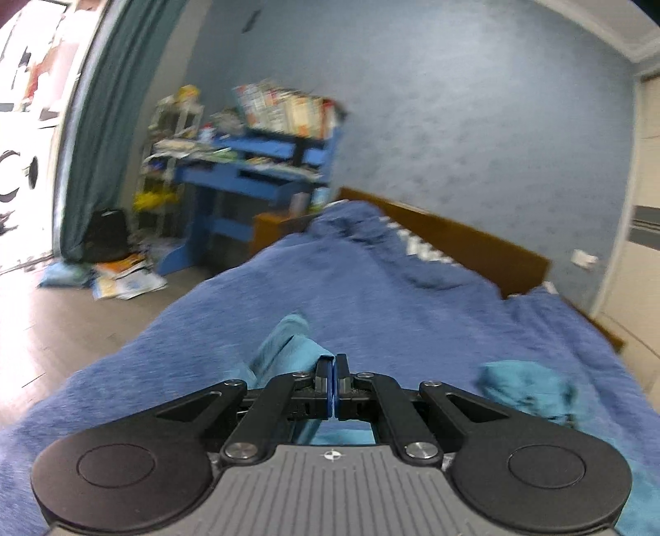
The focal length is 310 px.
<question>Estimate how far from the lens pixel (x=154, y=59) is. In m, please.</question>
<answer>1.67</answer>
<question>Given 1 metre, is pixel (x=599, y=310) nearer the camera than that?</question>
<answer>no</answer>
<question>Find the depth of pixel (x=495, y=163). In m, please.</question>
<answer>1.70</answer>
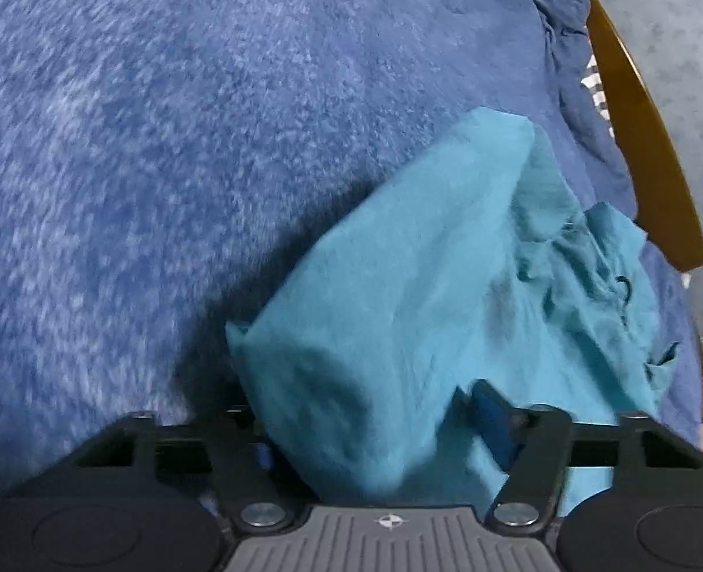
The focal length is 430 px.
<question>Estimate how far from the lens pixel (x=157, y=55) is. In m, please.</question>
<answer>0.13</answer>
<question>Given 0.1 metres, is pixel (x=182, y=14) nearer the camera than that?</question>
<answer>no</answer>
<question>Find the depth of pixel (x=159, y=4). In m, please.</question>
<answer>0.14</answer>
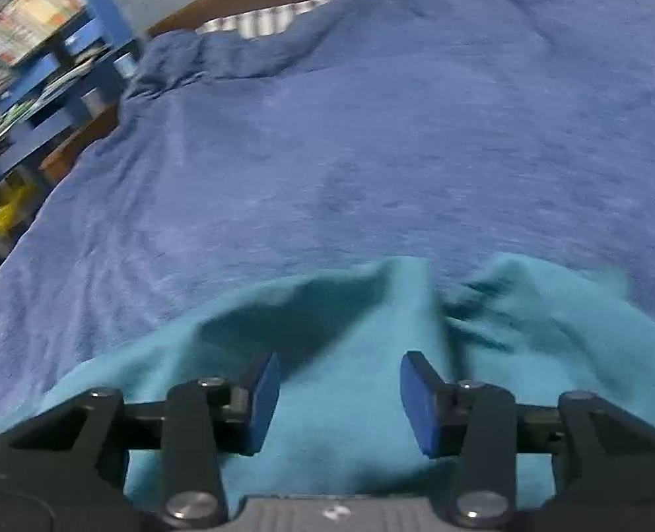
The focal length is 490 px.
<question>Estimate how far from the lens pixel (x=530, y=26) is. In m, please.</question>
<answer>0.81</answer>
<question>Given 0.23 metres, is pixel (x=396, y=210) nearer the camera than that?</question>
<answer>no</answer>
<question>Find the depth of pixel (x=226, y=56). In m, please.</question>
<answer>1.57</answer>
